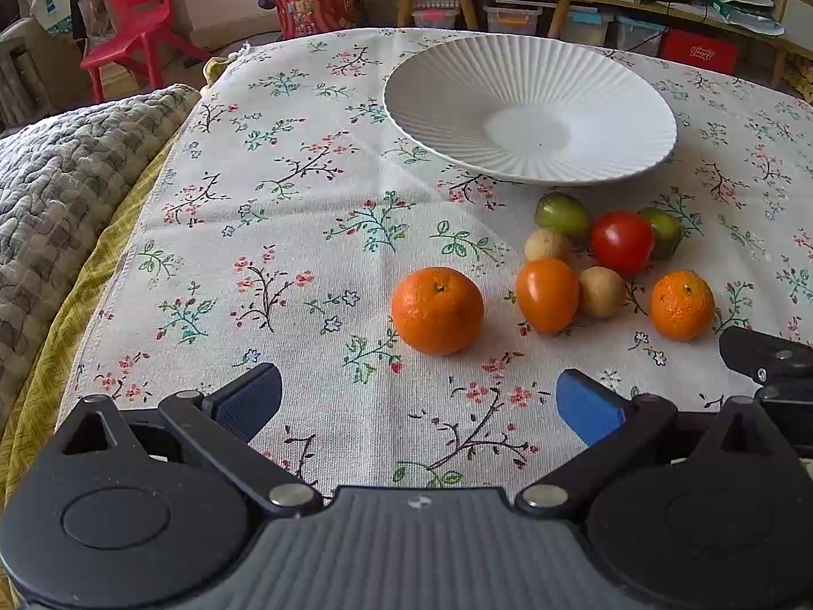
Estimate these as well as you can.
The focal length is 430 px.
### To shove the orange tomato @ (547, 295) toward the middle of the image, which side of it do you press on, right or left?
Right.

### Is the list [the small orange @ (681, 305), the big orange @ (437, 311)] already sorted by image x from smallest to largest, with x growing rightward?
No.

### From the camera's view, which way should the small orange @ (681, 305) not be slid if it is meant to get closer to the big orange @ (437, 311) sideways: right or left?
Right.

